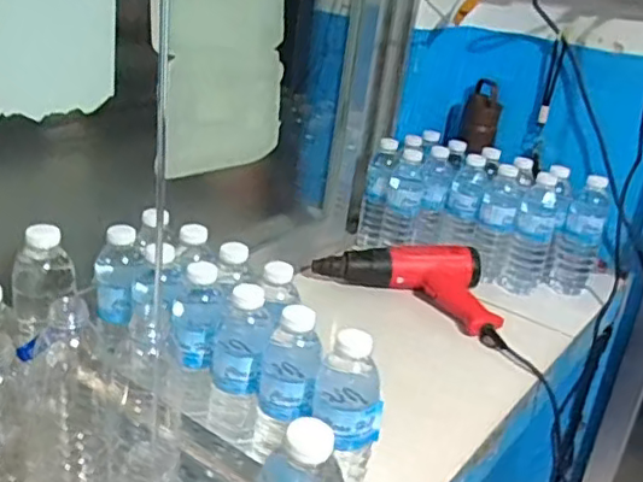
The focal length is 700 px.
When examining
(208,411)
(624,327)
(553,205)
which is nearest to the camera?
(208,411)

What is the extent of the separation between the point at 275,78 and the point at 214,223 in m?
0.365

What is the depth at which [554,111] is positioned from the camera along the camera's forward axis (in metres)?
1.288

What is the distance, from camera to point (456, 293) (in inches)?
43.36

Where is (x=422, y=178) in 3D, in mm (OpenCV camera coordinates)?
(173, -107, 1213)

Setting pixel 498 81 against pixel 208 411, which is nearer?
pixel 208 411

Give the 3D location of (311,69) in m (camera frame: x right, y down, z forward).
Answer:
(-0.019, -0.332, 1.355)

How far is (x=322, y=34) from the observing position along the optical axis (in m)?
1.304

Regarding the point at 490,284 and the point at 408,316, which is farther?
the point at 490,284

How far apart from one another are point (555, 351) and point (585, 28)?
53.9 cm

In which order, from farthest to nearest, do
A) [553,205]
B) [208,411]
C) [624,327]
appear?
[624,327] → [553,205] → [208,411]

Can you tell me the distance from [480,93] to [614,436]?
2.613 ft

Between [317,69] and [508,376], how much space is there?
68.2 centimetres

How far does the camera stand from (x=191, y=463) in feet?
2.230

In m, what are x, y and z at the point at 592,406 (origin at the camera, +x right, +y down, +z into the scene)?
(0.530, 0.324, 1.399)

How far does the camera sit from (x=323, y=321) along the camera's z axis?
1.066 m

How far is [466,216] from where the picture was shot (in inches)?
46.43

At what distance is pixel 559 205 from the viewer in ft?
3.827

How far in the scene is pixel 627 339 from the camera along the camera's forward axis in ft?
4.451

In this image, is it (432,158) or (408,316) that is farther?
(432,158)

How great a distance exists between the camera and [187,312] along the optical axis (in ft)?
2.526

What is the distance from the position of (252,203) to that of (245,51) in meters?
0.404

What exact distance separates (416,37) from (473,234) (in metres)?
0.356
